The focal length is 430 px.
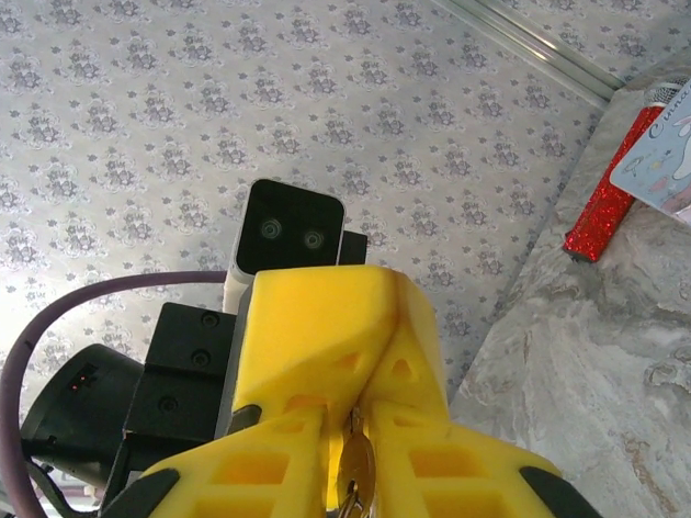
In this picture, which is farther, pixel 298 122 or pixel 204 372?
pixel 298 122

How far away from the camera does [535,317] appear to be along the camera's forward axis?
0.56m

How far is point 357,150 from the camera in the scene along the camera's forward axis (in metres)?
0.69

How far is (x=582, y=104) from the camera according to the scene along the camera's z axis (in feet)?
2.41

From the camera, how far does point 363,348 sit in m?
0.08

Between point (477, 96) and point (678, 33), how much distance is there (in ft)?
0.89

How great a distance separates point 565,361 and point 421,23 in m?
0.57

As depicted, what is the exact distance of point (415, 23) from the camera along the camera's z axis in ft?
2.32

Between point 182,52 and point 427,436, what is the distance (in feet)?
2.44

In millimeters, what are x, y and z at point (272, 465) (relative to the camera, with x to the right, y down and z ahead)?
(-12, 35, 71)

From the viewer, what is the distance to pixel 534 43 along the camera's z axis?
0.71 meters

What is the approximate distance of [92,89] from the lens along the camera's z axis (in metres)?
0.65

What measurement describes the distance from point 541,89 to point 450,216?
274 mm

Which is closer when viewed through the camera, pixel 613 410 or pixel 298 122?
pixel 613 410

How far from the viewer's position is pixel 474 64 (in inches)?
28.19

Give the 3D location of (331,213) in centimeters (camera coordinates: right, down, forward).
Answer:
(-0.6, -1.9, 18.0)

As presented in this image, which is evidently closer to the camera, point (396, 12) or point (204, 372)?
point (204, 372)

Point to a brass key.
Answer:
[359, 463]
